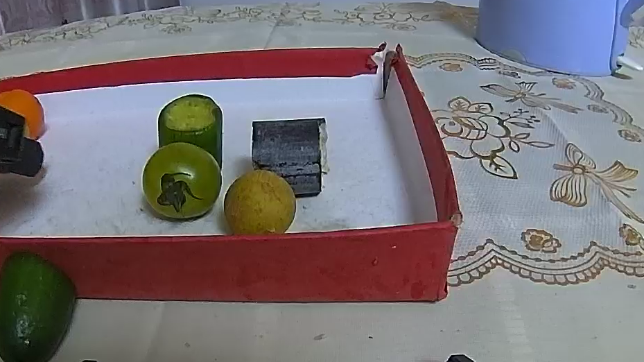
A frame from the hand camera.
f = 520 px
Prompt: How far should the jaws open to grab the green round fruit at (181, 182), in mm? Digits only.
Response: 34

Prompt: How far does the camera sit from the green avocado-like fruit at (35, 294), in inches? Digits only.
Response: 6.4

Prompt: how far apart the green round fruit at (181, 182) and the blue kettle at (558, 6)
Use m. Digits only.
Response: 0.369

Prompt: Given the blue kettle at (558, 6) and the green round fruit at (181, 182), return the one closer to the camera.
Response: green round fruit

